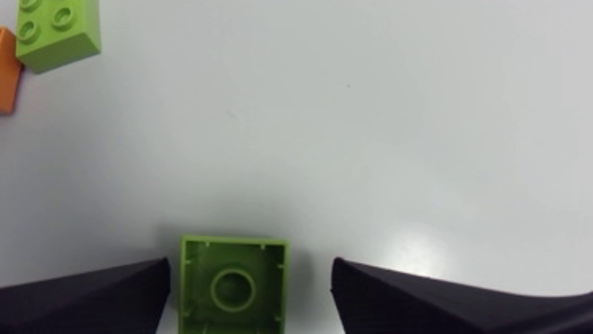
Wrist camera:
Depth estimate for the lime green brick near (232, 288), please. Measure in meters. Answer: roughly 0.104 meters
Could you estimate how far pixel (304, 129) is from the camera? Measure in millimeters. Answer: roughly 133 millimeters
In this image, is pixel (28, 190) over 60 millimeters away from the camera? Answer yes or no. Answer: yes
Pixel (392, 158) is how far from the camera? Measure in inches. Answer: roughly 5.4 inches
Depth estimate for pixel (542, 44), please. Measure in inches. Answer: roughly 6.4 inches
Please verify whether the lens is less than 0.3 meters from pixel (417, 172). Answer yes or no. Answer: yes
